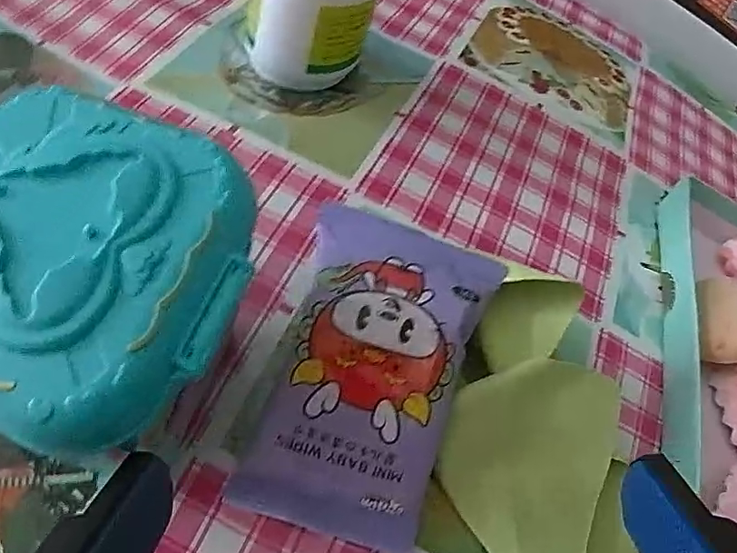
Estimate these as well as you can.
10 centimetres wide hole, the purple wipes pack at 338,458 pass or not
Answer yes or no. yes
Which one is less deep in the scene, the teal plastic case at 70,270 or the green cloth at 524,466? The closer one is the teal plastic case.
